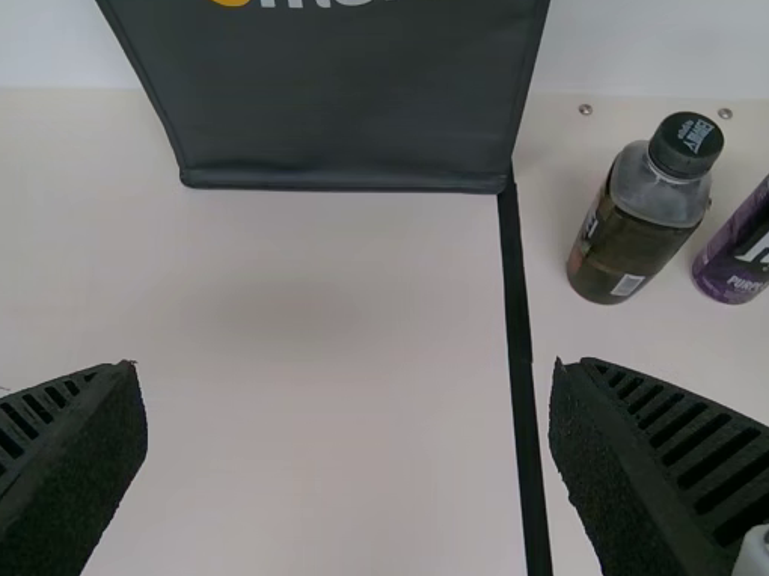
Please work out how wide the bottle at pixel (x=649, y=207) is.
a: 6.7cm
b: 3.6cm

a

Estimate the true distance between the bottle at pixel (x=649, y=207) and the black strip at pixel (x=528, y=433).
a: 18.1cm
b: 8.5cm

a

Where along the depth axis is the bottle at pixel (x=649, y=207), counting from the camera?
a: 18.9cm
b: 38.4cm

b

